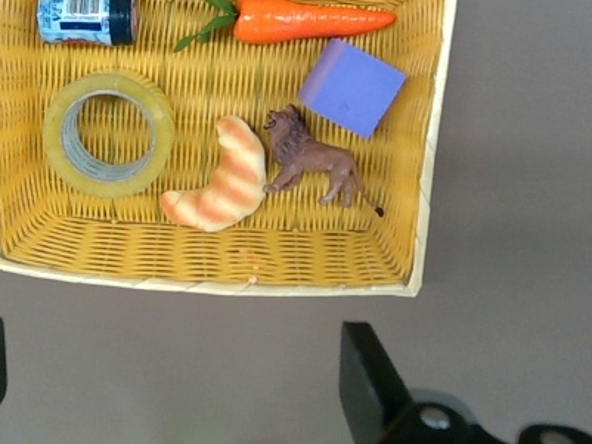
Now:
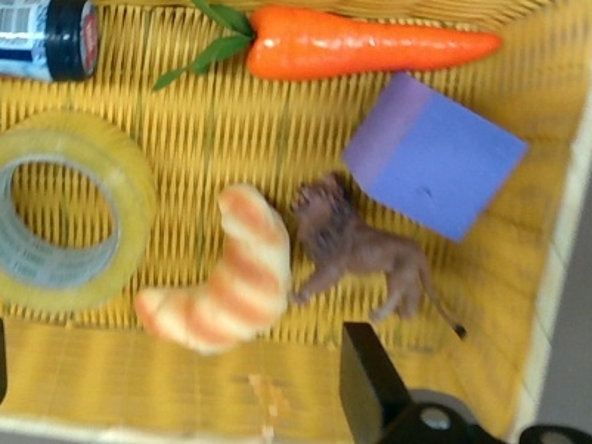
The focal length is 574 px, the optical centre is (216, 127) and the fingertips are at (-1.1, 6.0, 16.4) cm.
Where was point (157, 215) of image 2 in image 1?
[175, 140]
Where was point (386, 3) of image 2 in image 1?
out of view
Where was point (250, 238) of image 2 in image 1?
[237, 147]
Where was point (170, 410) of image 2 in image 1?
[186, 268]
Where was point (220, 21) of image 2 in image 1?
[217, 5]
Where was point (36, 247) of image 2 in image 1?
[94, 161]
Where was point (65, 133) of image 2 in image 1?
[119, 77]
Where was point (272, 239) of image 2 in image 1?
[252, 148]
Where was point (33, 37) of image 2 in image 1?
[101, 15]
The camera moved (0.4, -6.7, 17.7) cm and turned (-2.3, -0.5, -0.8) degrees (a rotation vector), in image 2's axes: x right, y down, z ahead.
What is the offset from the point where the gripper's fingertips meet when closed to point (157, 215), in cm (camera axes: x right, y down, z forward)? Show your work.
Match in image 1: (175, 140)
Lens distortion: small
Without the rotation = (175, 140) rotated by (2.3, 0.5, 0.8) degrees = (180, 116)
Shift in y = 116 - 215 = -99 px
Pixels from centre = 116 - 127 = -11 px
Depth = (focal length * move down - pixels from centre * move ahead) / shift = (574 * (-6.7) - (-11) * 17.7) / (-99) = (-3845.8 - (-194.7)) / (-99) = -3651.1 / (-99) = 36.9 cm
Right of the camera = (x - centre x) * depth / focal length = (157 - 216) * 36.9 / 574 = -3.8 cm
Down from the camera = (y - centre y) * depth / focal length = (215 - 127) * 36.9 / 574 = 5.7 cm
Offset = (right, down, depth) - fingertips = (-3.8, 5.7, 36.9) - (-1.1, 6.0, 16.4) = (-2.7, -0.3, 20.5) cm
Between the fingers? no
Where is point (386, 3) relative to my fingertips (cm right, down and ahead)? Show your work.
Match in image 1: out of view, so can't triangulate
Estimated depth ≈ 30.6 cm
Right of the camera = (x - centre x) * depth / focal length = (386 - 216) * 30.6 / 574 = 9.1 cm
Down from the camera = (y - centre y) * depth / focal length = (3 - 127) * 30.6 / 574 = -6.6 cm
Offset = (right, down, depth) - fingertips = (9.1, -6.6, 30.6) - (-1.1, 6.0, 16.4) = (10.2, -12.6, 14.2) cm
Between the fingers? no
